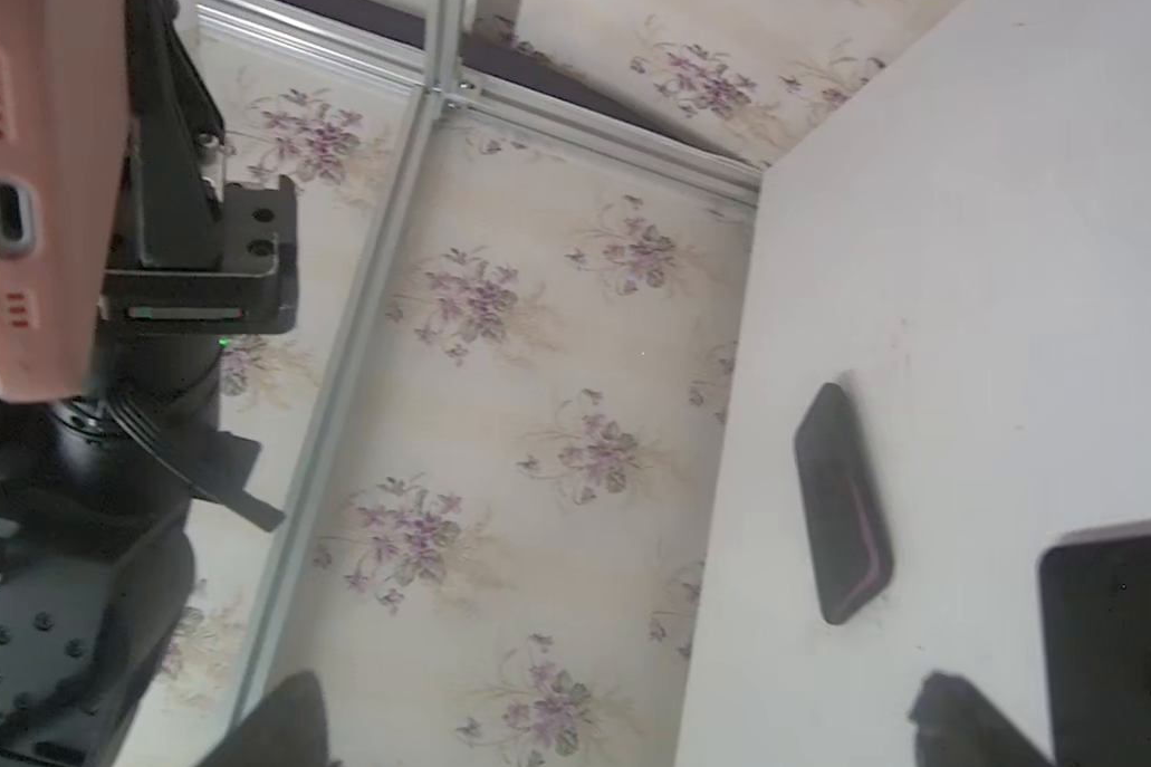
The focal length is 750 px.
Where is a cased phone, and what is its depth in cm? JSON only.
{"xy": [30, 30], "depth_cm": 8.6}
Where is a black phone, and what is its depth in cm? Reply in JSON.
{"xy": [849, 537], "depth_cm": 49.5}
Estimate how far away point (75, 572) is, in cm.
27.5
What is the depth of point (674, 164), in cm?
87.3
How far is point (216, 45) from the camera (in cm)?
78.8
